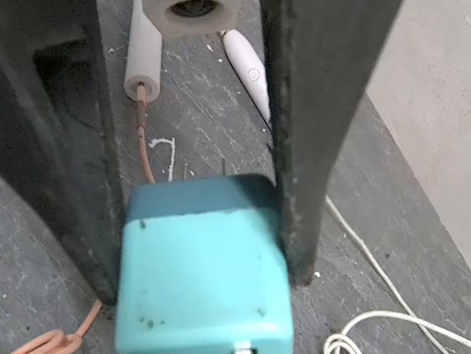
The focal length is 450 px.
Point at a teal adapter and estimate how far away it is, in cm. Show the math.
Position in the image: (206, 279)
Edges: (119, 289), (287, 274)
Apparent span = sqrt((287 - 119)**2 + (289 - 274)**2) = 169 px
True span ~ 3.9 cm
Depth = focal length * true span / apparent span = 450 * 3.9 / 169 = 10.4 cm
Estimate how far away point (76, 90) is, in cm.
11.6
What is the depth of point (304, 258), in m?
0.11
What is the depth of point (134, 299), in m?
0.10
